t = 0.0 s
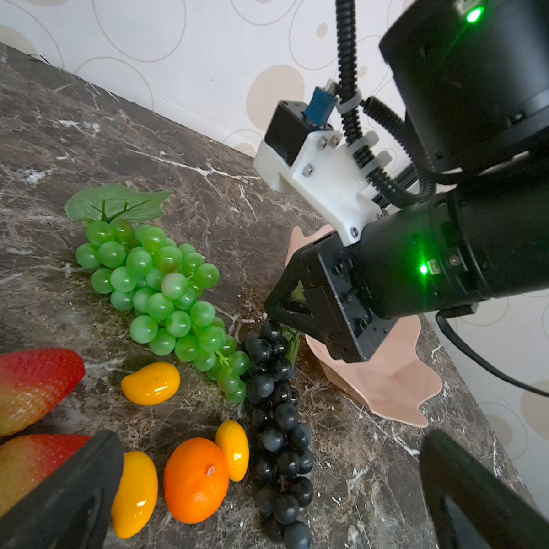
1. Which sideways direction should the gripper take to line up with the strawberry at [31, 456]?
Left.
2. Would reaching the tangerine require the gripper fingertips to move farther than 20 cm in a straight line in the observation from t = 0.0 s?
No.
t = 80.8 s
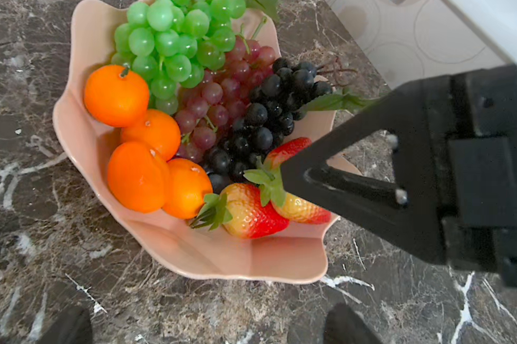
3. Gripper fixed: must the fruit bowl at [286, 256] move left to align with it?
Yes.
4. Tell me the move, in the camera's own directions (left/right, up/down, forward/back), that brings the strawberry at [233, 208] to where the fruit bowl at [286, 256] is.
3.5 cm to the right / 2.9 cm down / 0.5 cm back.
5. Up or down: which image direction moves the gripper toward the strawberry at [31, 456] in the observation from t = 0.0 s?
Down.
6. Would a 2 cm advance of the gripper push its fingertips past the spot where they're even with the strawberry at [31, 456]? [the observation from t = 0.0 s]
No.
